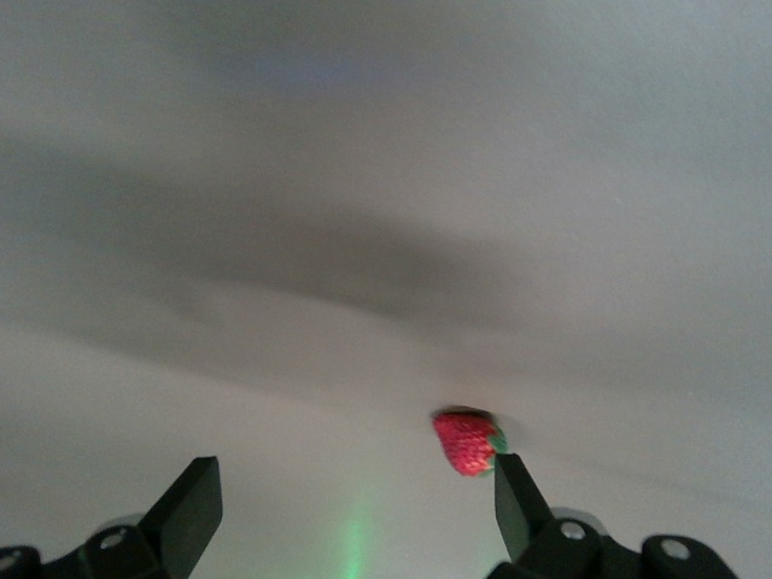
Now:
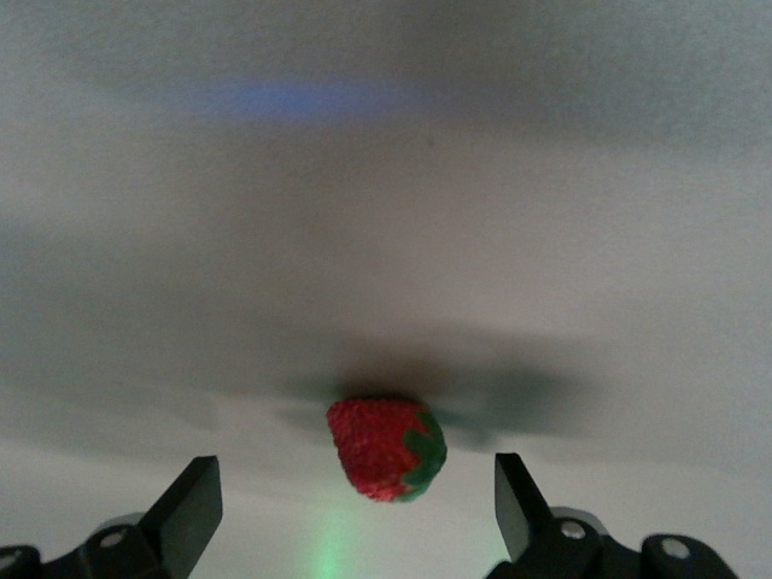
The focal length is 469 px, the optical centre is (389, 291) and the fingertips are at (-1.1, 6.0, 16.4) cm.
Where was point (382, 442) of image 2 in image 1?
[475, 438]
